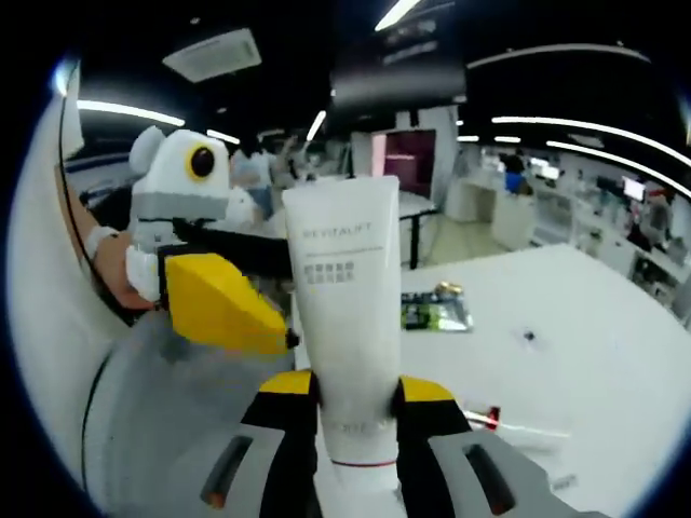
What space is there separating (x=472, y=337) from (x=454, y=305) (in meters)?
0.088

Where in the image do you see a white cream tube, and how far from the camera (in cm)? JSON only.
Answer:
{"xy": [343, 291], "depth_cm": 8.3}

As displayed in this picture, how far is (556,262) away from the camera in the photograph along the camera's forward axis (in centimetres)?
57.6

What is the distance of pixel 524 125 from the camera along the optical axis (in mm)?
3088

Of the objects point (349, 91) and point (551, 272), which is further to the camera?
point (349, 91)

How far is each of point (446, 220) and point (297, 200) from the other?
3.956m

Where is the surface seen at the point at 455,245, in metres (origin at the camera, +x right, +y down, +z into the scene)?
(1.194, -0.312, 2.677)

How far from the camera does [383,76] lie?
51.3 cm

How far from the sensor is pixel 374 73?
1.766 feet

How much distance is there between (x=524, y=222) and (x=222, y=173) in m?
2.781

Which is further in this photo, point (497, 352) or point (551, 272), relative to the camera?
point (551, 272)

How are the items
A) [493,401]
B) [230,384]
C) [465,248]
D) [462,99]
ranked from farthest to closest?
[465,248] → [462,99] → [230,384] → [493,401]

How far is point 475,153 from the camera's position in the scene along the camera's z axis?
3.815m

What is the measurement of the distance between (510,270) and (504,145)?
4774mm

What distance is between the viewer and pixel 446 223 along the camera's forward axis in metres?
3.475

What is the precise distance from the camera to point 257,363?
0.317m

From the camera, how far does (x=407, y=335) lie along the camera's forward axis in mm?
364

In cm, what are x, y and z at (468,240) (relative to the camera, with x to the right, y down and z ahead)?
(145.9, -40.8, 282.1)
